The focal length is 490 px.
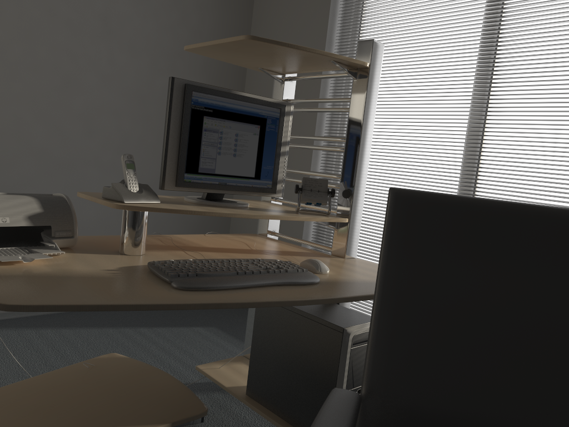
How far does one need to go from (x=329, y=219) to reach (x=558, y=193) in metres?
1.13

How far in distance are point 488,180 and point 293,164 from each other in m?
1.34

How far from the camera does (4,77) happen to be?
2677 mm

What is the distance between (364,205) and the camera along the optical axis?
3.15 meters

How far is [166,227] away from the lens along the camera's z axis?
11.5ft

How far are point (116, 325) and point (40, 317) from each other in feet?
1.47

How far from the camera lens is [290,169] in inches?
86.1

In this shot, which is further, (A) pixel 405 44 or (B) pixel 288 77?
(A) pixel 405 44

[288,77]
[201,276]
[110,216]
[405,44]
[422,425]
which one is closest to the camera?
[422,425]

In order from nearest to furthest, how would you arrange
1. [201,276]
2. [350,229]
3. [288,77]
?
[201,276] < [350,229] < [288,77]

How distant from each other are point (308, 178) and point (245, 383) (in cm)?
90

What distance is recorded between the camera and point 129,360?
1834 millimetres

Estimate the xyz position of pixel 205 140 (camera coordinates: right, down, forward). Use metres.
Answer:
(-0.27, -0.25, 1.71)

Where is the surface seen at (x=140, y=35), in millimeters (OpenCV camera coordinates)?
(-920, -1141, 3156)

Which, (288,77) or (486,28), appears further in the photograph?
(486,28)

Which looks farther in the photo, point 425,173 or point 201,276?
point 425,173

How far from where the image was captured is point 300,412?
68.7 inches

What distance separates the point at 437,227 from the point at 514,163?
1869 mm

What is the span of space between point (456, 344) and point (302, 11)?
118 inches

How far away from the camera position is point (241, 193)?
1849 mm

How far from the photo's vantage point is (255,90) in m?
3.68

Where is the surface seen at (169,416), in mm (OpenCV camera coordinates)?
(-343, 607, 1473)

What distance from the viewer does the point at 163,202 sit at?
65.8 inches
